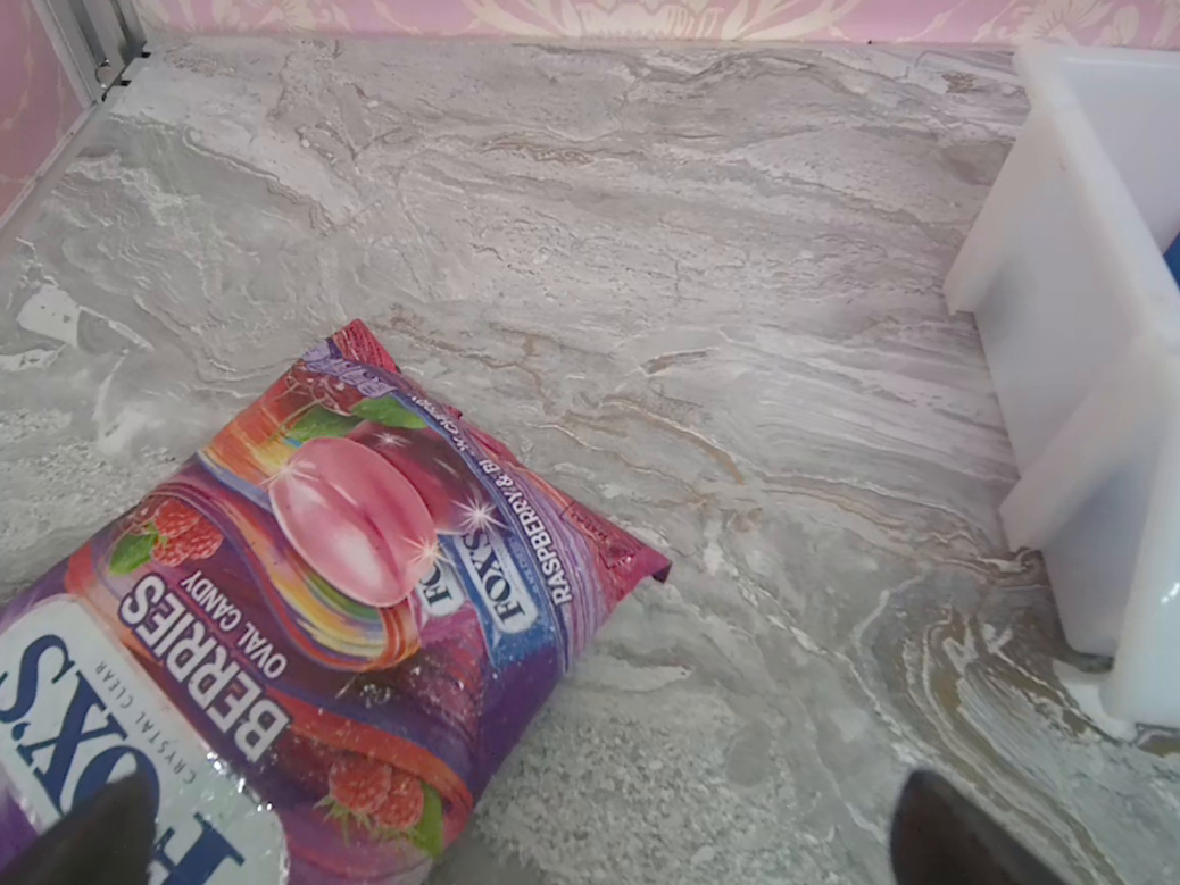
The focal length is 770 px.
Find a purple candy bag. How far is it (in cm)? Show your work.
Position in the image: (266, 631)
Edges: (56, 564), (440, 857)
Size in the image = √((440 − 56)² + (857 − 564)²) = 483 px
True size ≈ 11.9 cm
Distance from the camera = focal length × true size ÷ size in the image = 770 × 11.9 ÷ 483 = 19.0 cm
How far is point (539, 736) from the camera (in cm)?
19.4
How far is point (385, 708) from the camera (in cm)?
17.2
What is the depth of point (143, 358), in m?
0.277
